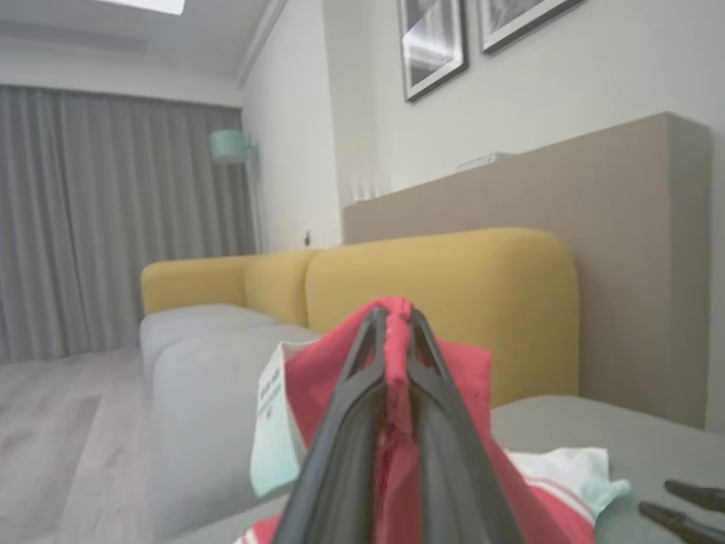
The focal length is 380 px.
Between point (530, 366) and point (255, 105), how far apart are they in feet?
10.518

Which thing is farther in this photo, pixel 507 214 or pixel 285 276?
pixel 285 276

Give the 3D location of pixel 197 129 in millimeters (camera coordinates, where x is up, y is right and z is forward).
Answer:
(1271, -1463, 3503)

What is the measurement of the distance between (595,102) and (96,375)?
2896 millimetres

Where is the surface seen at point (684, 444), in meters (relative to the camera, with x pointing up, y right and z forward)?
(-0.221, 0.412, 0.426)

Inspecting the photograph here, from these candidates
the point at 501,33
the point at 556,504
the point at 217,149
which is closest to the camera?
the point at 556,504

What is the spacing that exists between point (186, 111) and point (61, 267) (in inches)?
64.73

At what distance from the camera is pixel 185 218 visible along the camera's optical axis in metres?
3.450

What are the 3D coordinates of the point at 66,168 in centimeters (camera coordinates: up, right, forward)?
(80.0, -228.3, 304.7)

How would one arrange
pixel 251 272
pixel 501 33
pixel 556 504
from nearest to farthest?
pixel 556 504 → pixel 501 33 → pixel 251 272

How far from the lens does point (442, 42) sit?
5.198ft

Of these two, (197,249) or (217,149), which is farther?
(197,249)

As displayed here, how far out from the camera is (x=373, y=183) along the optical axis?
2.124 m

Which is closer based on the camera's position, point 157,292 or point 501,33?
point 501,33

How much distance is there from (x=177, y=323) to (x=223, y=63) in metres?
2.526

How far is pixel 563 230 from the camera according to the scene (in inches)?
36.44

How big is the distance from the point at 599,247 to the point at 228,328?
4.546 ft

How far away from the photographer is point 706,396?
86.5 centimetres

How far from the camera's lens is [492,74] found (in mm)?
1429

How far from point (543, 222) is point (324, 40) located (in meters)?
1.631

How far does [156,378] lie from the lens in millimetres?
1171

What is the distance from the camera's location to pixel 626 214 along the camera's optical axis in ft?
2.588

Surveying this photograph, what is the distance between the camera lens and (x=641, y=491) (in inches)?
13.50
